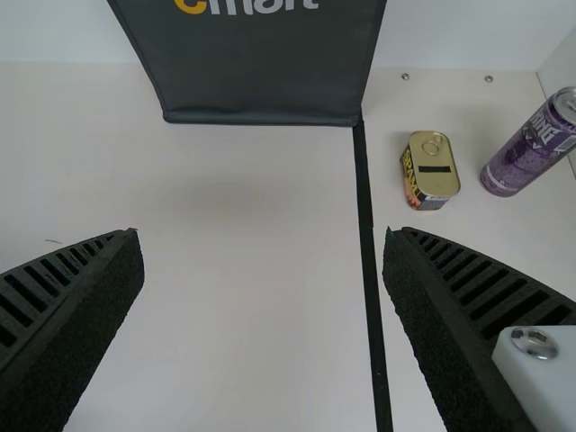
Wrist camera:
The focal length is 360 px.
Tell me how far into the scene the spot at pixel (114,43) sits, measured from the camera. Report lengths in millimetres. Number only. 562
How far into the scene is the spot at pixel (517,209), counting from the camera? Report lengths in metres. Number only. 0.485
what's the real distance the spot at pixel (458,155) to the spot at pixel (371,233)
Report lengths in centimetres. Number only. 19.1
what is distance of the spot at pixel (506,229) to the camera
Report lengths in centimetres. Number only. 47.1
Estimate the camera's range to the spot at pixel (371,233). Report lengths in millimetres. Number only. 466
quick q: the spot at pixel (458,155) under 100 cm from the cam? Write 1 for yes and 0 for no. 1
